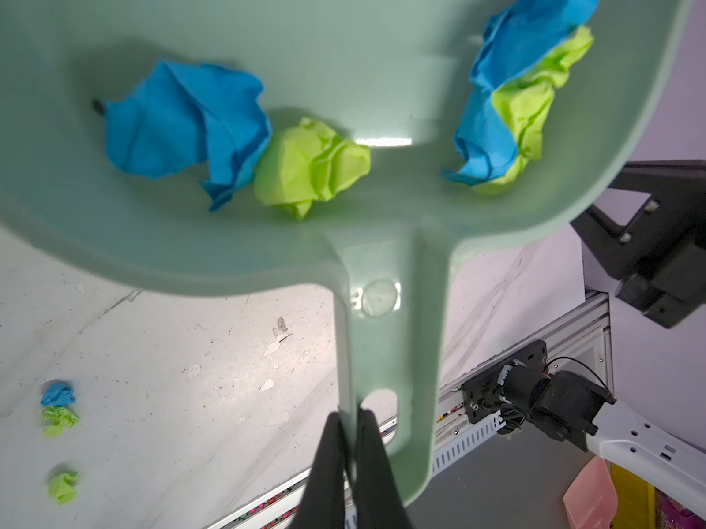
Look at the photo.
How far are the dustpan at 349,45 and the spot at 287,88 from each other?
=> About 1.8 cm.
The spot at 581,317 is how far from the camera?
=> About 61.2 cm.
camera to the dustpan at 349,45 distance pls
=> About 7.1 cm.
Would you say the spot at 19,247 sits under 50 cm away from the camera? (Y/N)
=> Y.
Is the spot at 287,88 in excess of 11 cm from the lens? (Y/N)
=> N.
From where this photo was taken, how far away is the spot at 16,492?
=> About 27.9 cm.
